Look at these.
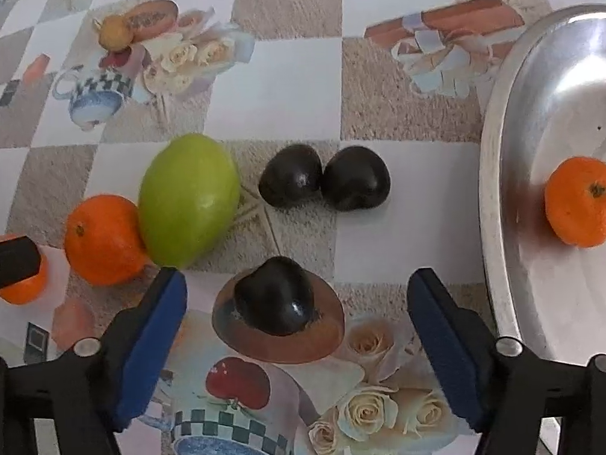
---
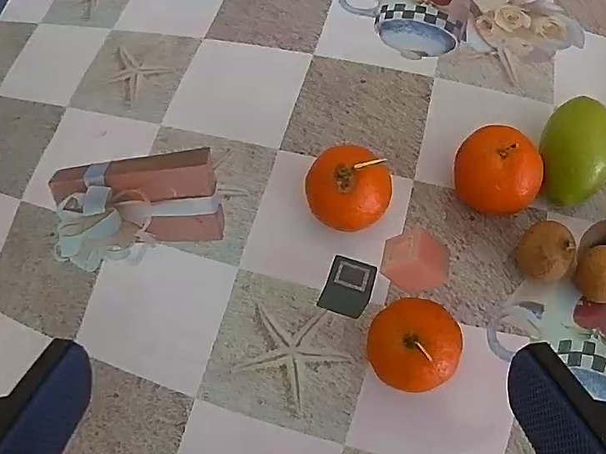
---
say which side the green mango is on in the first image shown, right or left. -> left
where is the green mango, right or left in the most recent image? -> right
